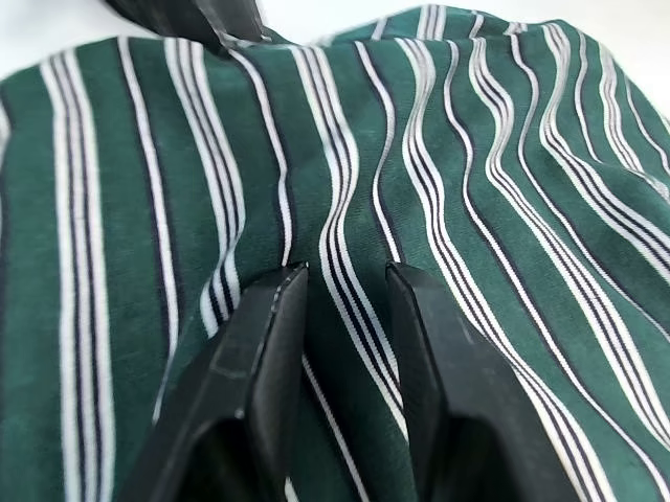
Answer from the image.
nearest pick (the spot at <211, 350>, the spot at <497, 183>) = spot at <211, 350>
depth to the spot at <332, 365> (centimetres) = 9.4
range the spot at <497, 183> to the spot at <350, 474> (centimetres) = 11.8
